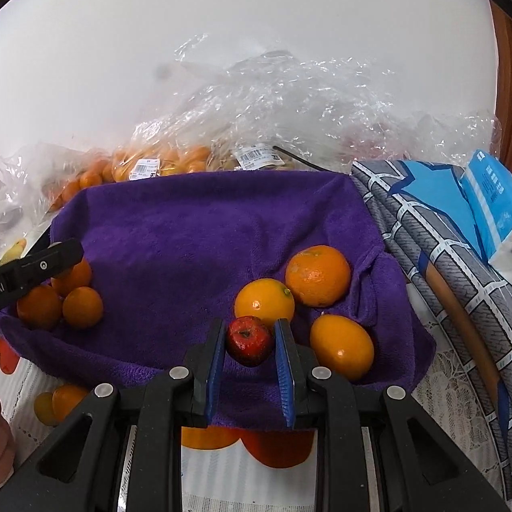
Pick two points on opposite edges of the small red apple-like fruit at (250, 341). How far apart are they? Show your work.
Actual size ≈ 2.4 cm
Edge pixels: (250, 315), (250, 367)
Size in pixels = 367 - 315 = 52 px
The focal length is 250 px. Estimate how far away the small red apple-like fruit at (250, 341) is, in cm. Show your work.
Distance from the camera = focal length · actual size / size in pixels = 250 · 2.4 / 52 = 11.5 cm
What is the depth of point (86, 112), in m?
0.334
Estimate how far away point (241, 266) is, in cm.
18.7
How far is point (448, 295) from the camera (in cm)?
12.3
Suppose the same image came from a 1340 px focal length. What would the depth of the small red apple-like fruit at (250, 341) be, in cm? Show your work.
Distance from the camera = focal length · actual size / size in pixels = 1340 · 2.4 / 52 = 61.8 cm
